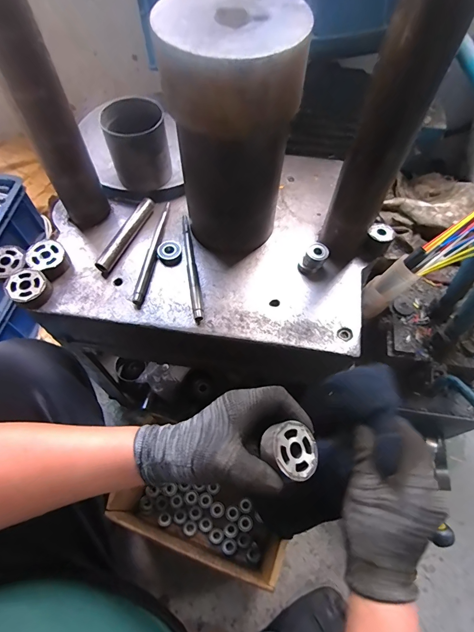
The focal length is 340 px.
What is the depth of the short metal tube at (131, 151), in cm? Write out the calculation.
Endpoints: (124, 97), (155, 191)
Physical size ≈ 15.1 cm
Size in pixels = √((155 − 124)² + (191 − 97)²) = 99 px
Depth = focal length × physical size / size in pixels = 340 × 15.1 / 99 = 51.9 cm
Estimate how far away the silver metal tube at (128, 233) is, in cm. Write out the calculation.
Endpoints: (151, 199), (100, 271)
Physical size ≈ 13.2 cm
Size in pixels = √((151 − 100)² + (271 − 199)²) = 88 px
Depth = focal length × physical size / size in pixels = 340 × 13.2 / 88 = 51.0 cm
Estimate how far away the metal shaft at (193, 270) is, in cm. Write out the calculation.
Endpoints: (185, 215), (199, 324)
Physical size ≈ 15.7 cm
Size in pixels = √((199 − 185)² + (324 − 215)²) = 110 px
Depth = focal length × physical size / size in pixels = 340 × 15.7 / 110 = 48.5 cm
